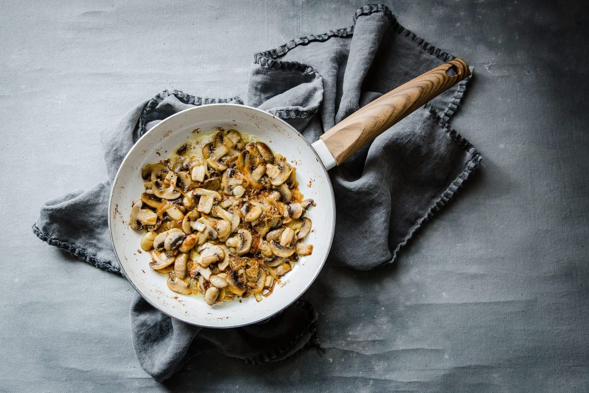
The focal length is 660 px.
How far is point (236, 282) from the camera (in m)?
0.760
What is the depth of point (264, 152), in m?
0.788
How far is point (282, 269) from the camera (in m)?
0.780
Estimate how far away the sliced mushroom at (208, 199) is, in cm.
76.9
